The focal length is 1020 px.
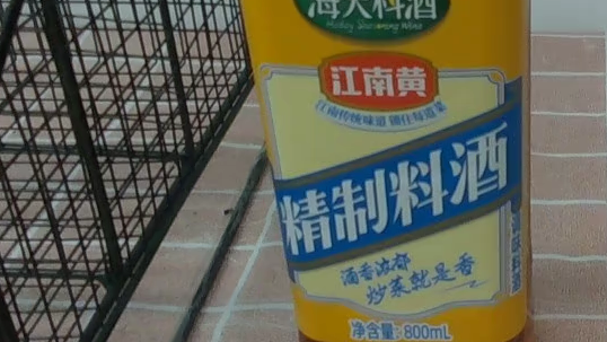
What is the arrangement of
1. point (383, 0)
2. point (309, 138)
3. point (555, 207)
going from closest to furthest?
point (383, 0) < point (309, 138) < point (555, 207)

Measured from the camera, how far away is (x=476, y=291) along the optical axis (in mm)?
289

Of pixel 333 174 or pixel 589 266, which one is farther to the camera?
pixel 589 266

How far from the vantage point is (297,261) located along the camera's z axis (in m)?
0.29

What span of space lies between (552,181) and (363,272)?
0.18 m

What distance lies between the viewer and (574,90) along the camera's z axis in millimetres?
512

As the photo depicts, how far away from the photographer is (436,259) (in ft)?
0.93

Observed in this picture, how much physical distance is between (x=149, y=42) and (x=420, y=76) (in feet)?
1.21

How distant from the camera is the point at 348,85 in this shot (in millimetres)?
259

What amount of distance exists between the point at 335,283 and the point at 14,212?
0.19 meters

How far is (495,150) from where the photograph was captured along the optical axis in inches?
10.35

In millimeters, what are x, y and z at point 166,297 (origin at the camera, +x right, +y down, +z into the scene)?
(-51, 48, 401)

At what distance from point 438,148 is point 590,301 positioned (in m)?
0.14

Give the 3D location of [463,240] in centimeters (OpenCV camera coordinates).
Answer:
(4.3, 1.9, 27.9)

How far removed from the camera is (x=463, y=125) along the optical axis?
25.9 cm

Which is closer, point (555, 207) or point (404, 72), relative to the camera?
point (404, 72)

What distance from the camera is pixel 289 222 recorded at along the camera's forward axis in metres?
0.29

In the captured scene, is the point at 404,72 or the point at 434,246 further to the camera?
the point at 434,246

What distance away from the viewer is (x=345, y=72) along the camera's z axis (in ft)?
0.84

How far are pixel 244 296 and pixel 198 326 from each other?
0.02m

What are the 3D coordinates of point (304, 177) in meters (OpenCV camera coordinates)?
(0.000, 0.002, 0.277)

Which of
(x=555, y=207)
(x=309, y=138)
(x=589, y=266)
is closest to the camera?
(x=309, y=138)

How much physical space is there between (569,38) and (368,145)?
33.2 cm
